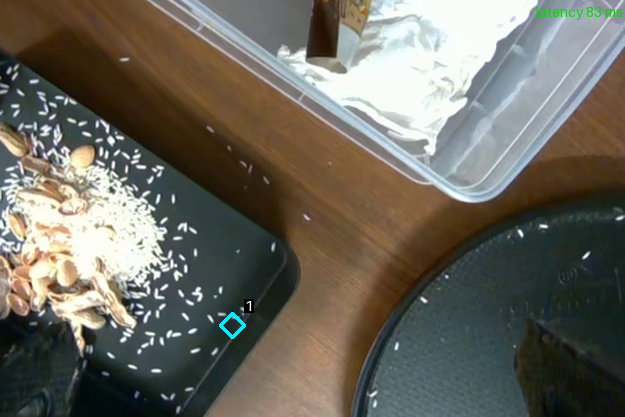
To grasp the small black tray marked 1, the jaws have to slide left.
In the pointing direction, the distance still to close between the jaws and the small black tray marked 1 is 0.184 metres.
